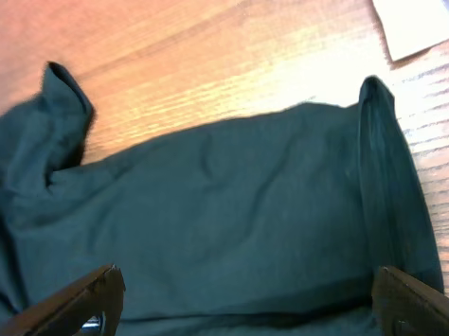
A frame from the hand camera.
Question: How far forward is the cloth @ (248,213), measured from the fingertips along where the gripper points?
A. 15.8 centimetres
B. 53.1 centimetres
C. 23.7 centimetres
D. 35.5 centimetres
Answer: A

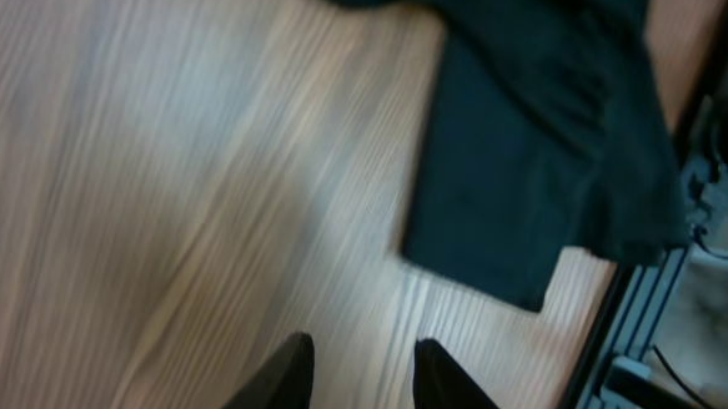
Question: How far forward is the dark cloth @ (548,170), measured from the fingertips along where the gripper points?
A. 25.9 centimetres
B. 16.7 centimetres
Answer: A

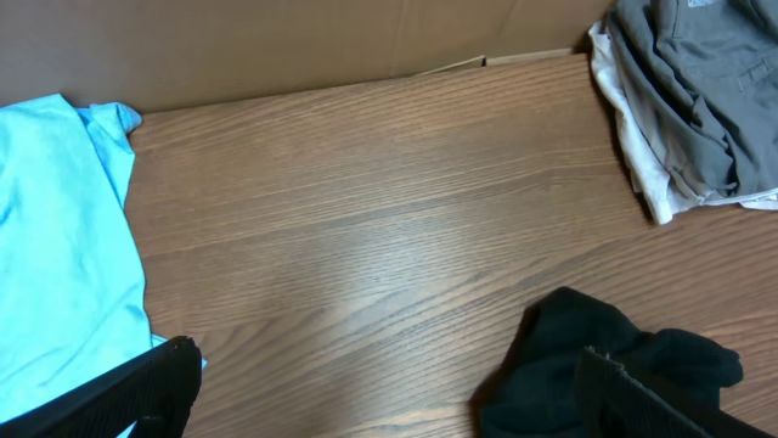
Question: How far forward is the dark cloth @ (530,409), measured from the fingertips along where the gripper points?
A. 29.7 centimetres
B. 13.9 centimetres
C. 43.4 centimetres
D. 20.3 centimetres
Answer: D

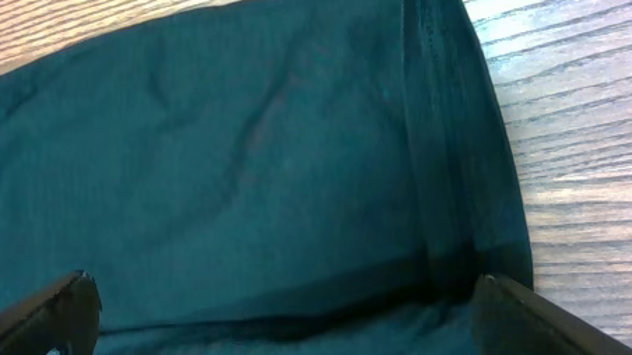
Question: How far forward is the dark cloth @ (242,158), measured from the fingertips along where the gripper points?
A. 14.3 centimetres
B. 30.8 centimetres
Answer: A

